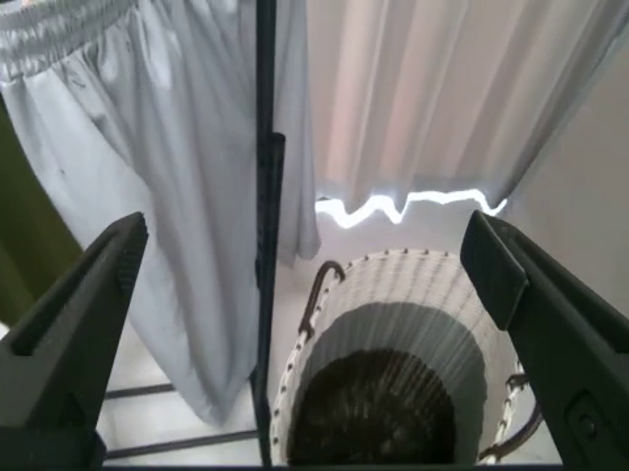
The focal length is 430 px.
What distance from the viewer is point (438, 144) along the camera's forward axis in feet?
4.940

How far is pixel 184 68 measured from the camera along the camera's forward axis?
1.241 ft

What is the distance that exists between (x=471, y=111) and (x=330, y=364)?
3.193 feet

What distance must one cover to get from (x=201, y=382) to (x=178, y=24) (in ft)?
1.727

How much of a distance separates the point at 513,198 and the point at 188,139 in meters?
1.276

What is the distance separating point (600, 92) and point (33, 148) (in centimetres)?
132.5

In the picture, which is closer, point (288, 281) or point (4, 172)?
point (4, 172)

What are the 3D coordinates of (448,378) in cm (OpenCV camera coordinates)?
(29.6, 31.9, 96.9)

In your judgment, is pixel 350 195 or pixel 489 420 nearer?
pixel 489 420

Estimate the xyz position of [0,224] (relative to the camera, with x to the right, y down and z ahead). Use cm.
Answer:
(-37.0, -1.3, 46.3)

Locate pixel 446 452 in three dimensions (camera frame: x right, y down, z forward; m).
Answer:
(0.275, 0.457, 0.914)

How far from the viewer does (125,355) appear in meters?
1.065

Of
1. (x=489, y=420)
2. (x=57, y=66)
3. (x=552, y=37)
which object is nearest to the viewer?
(x=57, y=66)

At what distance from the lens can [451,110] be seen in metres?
1.406

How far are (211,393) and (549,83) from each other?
1.368m

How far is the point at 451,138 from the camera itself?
4.915 feet

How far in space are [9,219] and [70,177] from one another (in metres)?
0.223

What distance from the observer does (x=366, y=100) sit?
1.283 metres

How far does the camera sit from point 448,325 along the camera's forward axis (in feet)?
3.014

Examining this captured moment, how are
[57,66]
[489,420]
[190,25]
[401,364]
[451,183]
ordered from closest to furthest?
[57,66], [190,25], [489,420], [401,364], [451,183]

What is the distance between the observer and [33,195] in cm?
49.9

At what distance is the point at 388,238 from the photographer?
5.010 ft

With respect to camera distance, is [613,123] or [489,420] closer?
[489,420]
